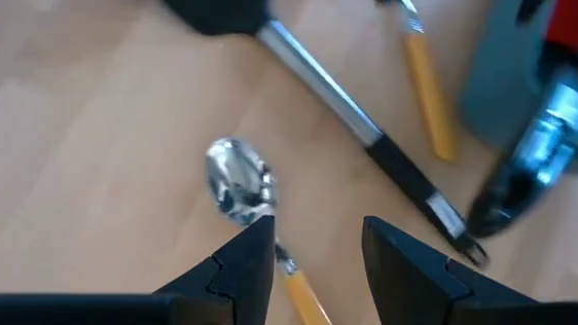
From the current fingertip position, the metal shaft at (356, 118) is reached by moving 39 millimeters right, 10 millimeters up and 139 millimeters forward.
The straight-line distance between the gripper tips and the orange handle at (311, 311) is 136 millimeters.
